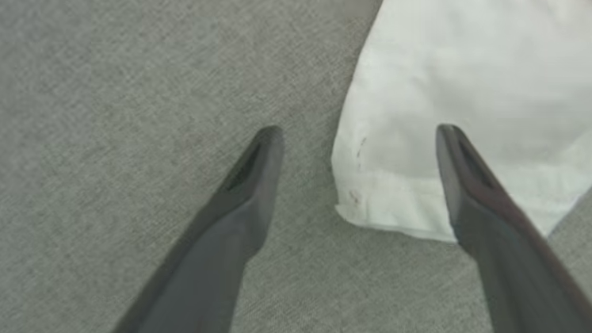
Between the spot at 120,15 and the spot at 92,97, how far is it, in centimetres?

3.1

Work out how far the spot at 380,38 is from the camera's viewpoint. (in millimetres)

127

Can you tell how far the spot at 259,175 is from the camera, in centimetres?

8.8

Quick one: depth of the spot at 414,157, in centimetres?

13.8

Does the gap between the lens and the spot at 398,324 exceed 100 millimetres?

Yes

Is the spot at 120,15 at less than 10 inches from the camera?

Yes

